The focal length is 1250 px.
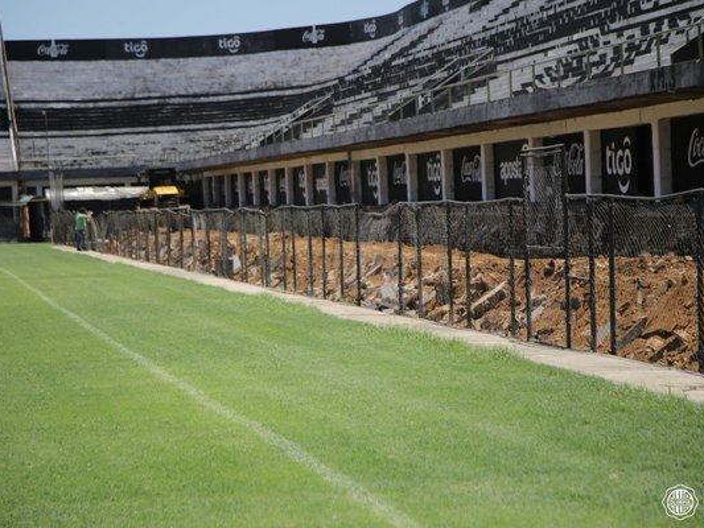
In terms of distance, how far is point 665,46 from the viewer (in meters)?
30.7

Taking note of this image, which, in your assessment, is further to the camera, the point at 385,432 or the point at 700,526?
the point at 385,432

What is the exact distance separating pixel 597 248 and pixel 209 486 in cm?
1509

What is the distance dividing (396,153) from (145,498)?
40.1 m

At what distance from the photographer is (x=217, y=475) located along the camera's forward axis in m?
8.67

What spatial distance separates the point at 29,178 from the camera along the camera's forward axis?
79.7m

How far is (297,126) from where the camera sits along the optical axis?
60803 millimetres

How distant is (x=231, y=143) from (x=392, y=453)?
64725 mm

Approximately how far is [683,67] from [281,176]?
43982mm

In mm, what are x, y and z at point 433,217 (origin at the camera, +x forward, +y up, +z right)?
(30601, 1146, 2001)

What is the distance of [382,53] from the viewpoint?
79008 mm

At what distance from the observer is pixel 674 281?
52.8 ft

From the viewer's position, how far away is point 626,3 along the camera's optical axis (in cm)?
3863

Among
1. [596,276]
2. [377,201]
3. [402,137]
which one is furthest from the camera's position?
[377,201]

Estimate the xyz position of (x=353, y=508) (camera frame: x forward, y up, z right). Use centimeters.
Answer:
(763, -149, 1)

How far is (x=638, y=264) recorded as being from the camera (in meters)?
17.0

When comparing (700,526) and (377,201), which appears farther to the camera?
(377,201)

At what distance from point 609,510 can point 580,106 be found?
21.7 m

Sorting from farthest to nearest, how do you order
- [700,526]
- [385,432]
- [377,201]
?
1. [377,201]
2. [385,432]
3. [700,526]

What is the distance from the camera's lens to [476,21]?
6118 centimetres

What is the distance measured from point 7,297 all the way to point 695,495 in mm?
22178

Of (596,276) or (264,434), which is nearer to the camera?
(264,434)

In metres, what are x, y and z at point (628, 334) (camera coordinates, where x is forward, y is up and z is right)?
(15.59, -0.88, 3.43)
